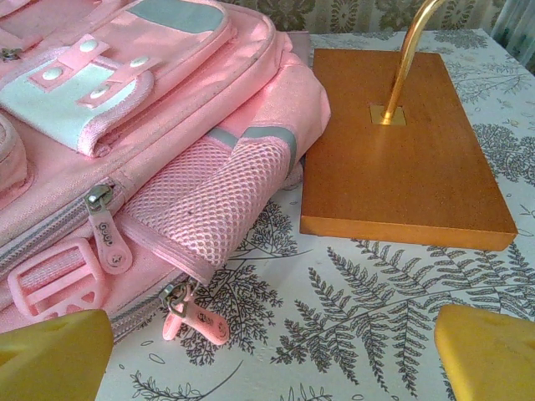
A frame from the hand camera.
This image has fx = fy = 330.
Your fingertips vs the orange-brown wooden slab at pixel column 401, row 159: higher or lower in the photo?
lower
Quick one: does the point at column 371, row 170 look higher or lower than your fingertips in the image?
higher
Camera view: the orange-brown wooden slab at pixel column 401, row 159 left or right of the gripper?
right
